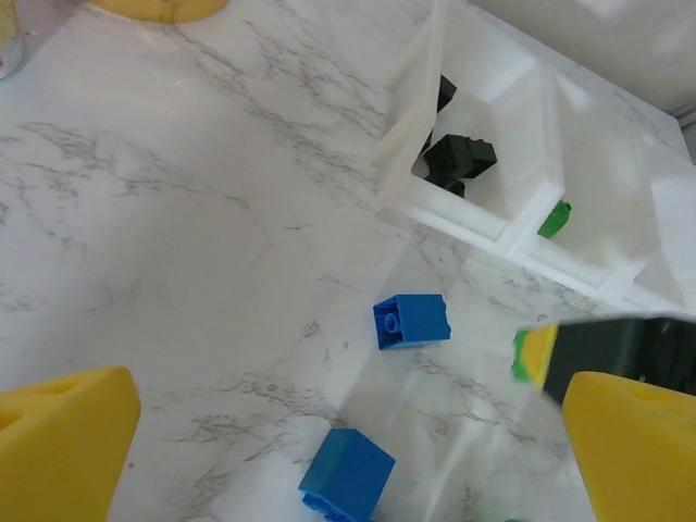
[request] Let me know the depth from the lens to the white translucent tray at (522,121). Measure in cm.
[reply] About 36.7cm from the camera.
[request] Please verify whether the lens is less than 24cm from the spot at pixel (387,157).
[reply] no
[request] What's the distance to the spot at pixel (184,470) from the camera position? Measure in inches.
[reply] It's about 8.6in away.
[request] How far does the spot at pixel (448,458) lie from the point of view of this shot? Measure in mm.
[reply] 291mm.
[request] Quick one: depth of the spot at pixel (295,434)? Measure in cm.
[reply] It's roughly 24.9cm from the lens.
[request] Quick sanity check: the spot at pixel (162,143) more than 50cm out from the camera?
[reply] no
